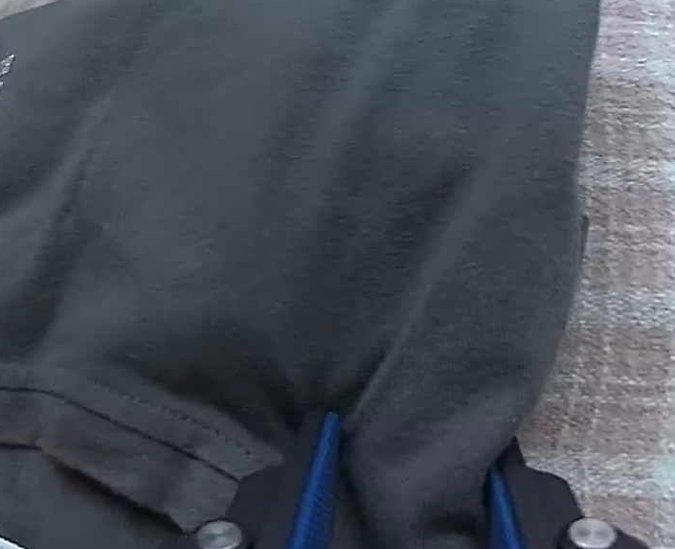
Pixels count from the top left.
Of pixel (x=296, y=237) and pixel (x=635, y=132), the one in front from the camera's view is pixel (x=296, y=237).
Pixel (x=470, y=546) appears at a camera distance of 10 cm.
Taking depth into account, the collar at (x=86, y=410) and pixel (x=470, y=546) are 9 cm apart.
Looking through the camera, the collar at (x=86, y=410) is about 13 cm away.
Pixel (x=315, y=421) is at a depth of 11 cm.
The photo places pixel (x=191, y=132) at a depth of 15 cm.
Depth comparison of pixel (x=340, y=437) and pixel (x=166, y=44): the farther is pixel (x=166, y=44).
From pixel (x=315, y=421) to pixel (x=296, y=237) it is 4 cm.
